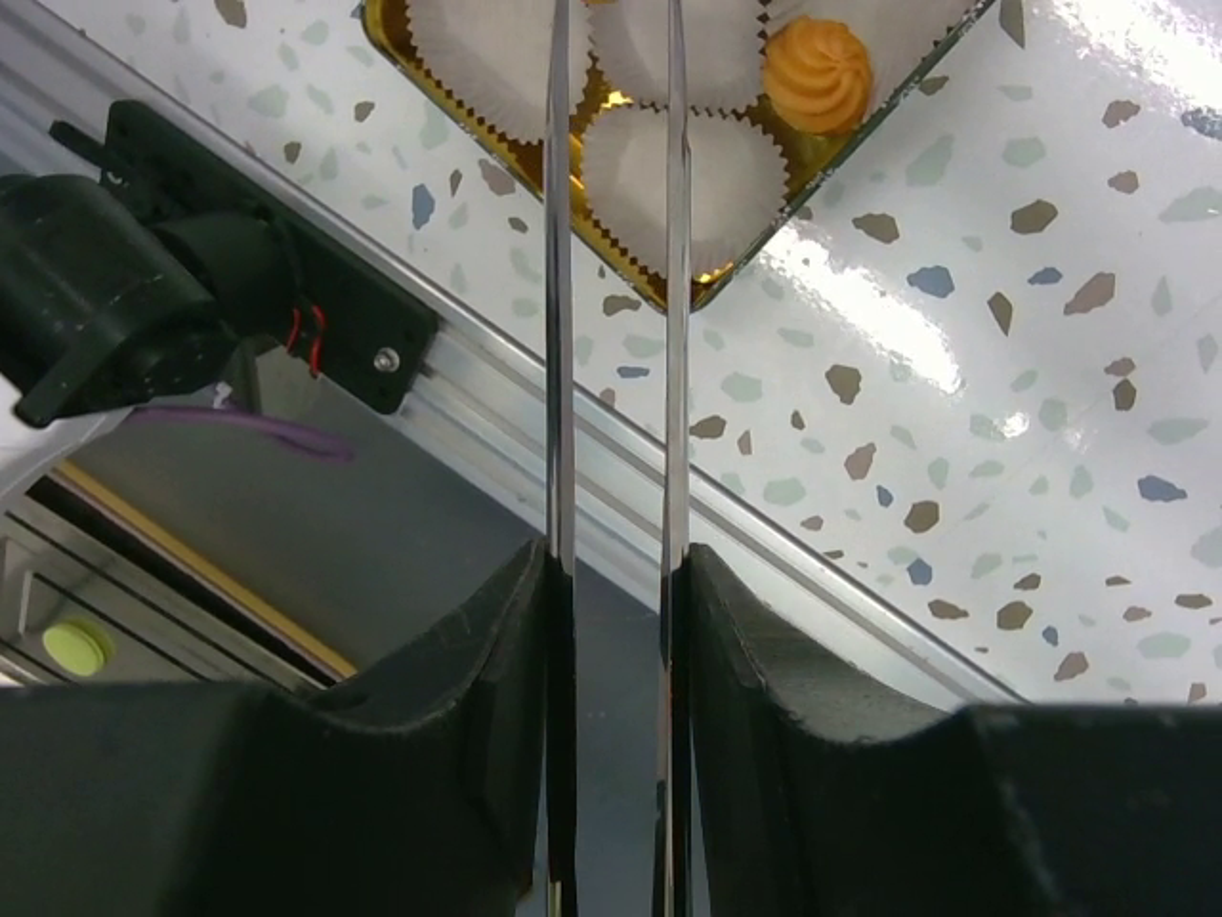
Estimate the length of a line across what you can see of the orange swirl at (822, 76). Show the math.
Physical span ≈ 3.7 cm
Edge pixels: (762, 76), (871, 76)
Span in the image = 871 - 762 = 109 px
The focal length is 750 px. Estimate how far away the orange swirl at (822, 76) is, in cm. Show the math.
Depth = focal length · physical span / span in the image = 750 · 3.7 / 109 = 25.5 cm
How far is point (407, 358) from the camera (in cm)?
39.3
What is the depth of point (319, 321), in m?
0.396
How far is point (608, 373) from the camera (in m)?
0.375
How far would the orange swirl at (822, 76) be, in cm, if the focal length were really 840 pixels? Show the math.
Depth = focal length · physical span / span in the image = 840 · 3.7 / 109 = 28.5 cm
